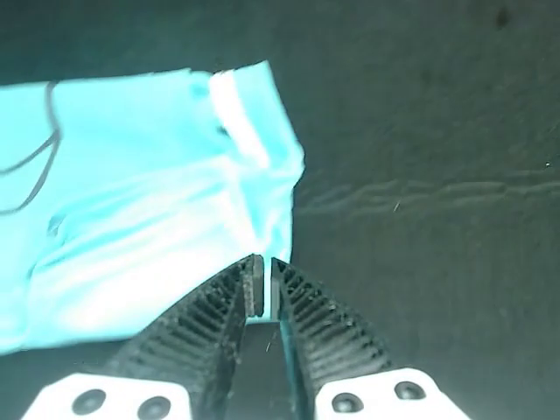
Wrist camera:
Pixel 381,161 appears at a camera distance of 22.5 centimeters.
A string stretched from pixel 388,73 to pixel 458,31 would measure 4.4 centimeters.
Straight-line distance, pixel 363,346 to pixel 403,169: 15.6 centimeters.
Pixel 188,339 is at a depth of 9.0 centimeters.
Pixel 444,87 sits 22.2 centimeters from the camera.
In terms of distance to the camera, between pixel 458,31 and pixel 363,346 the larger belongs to pixel 458,31.
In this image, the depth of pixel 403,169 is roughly 22.6 centimeters.
